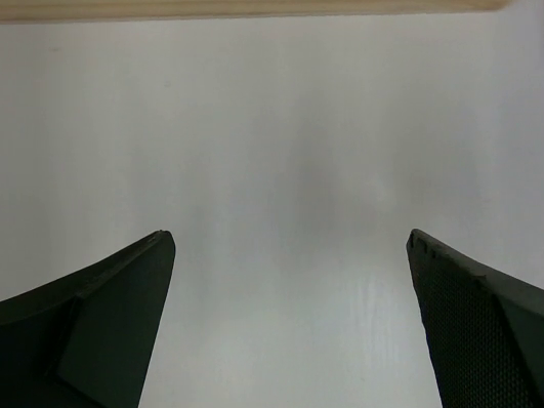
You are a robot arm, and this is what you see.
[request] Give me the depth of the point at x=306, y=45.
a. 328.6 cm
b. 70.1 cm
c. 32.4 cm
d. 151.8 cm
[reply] c. 32.4 cm
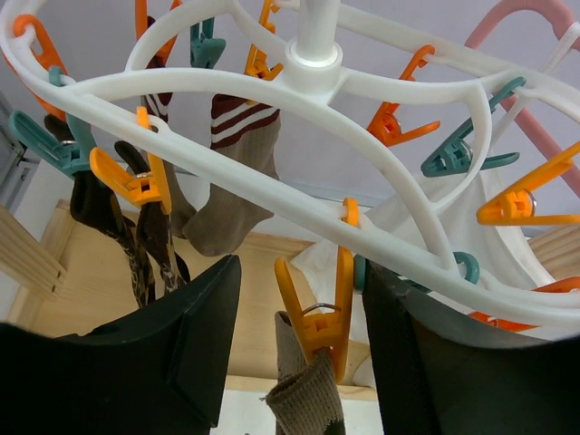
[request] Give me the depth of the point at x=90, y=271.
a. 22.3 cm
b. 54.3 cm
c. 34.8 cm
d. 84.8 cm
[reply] b. 54.3 cm
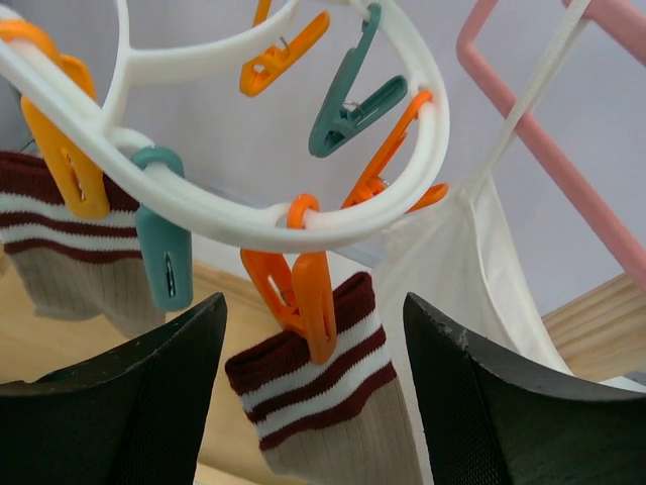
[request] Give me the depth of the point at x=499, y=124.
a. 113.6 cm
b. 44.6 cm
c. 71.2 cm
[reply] b. 44.6 cm
